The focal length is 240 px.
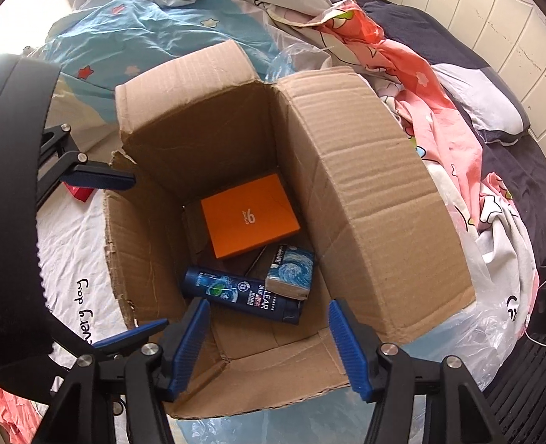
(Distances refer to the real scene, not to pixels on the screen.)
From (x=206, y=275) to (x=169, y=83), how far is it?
20.6cm

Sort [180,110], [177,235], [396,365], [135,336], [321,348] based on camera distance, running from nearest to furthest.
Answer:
[396,365] → [135,336] → [180,110] → [321,348] → [177,235]

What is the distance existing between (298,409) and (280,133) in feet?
1.026

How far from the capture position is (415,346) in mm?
189

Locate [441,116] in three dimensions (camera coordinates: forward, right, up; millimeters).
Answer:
(329, 315, 206)

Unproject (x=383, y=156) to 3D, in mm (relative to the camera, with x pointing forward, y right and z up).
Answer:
(152, 79, 48)

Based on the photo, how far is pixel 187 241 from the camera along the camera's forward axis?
298mm

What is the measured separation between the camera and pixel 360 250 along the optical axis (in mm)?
135

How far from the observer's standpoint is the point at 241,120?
0.227 meters

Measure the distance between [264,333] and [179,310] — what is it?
105 mm

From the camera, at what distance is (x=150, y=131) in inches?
7.53

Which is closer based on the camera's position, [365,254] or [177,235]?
[365,254]

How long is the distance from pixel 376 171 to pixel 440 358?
0.659 feet

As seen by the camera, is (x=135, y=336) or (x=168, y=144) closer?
(x=135, y=336)

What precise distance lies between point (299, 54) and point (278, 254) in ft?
1.109

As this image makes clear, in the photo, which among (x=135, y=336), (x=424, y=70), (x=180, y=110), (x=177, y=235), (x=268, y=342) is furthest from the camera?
(x=424, y=70)

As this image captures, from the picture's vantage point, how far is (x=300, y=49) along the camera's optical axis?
328mm

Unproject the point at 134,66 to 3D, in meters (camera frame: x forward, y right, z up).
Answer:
(0.292, -0.234, 0.276)

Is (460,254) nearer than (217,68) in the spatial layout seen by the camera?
Yes

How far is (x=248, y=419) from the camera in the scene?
207 millimetres

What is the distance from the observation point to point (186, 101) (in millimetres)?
185

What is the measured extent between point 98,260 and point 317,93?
0.385 meters

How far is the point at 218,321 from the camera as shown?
0.264 meters
